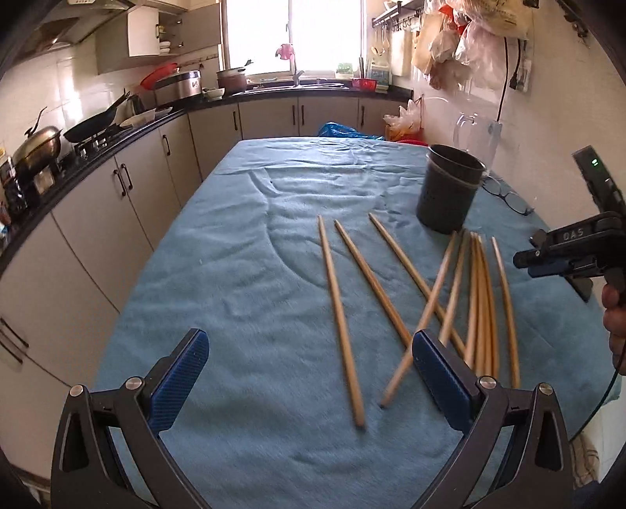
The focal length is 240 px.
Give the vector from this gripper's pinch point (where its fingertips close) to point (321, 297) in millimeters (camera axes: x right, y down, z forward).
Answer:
(9, -2, 86)

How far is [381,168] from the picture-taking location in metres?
0.427

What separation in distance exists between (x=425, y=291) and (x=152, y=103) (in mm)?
1942

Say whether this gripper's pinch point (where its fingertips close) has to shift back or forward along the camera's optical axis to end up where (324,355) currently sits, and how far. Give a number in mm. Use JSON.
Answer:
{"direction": "forward", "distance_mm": 44}

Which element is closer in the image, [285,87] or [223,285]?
[223,285]

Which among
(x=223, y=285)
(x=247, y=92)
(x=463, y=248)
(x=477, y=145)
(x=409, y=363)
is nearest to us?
(x=409, y=363)

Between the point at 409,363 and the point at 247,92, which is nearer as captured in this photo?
the point at 409,363

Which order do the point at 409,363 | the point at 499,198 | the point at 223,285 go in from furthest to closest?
the point at 499,198
the point at 223,285
the point at 409,363

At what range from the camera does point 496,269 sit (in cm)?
24.1

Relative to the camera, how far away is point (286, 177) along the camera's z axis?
39.2 cm

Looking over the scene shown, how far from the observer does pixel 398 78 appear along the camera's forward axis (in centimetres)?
125.5

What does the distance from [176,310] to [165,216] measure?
46.35 inches

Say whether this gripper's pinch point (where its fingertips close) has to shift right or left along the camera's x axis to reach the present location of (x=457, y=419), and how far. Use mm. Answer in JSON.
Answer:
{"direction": "right", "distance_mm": 50}

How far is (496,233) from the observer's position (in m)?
0.294

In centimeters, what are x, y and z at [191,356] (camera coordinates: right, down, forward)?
(-5.1, 4.0, 8.8)

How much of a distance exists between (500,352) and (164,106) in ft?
6.001

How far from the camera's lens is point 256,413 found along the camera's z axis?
0.455ft

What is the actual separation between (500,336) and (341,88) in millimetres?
1550

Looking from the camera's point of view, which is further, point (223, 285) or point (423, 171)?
point (423, 171)

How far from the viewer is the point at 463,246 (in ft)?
0.863

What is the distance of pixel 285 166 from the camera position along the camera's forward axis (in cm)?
42.4

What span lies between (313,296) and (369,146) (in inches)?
17.94

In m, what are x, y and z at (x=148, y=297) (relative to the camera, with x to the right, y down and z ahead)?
(-0.169, 0.037, 0.206)

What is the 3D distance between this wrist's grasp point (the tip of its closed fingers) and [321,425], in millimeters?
75

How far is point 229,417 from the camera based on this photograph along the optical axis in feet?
0.443

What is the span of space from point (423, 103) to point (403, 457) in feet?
4.847

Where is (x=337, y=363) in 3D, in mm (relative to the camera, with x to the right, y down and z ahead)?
(19, 77, 170)
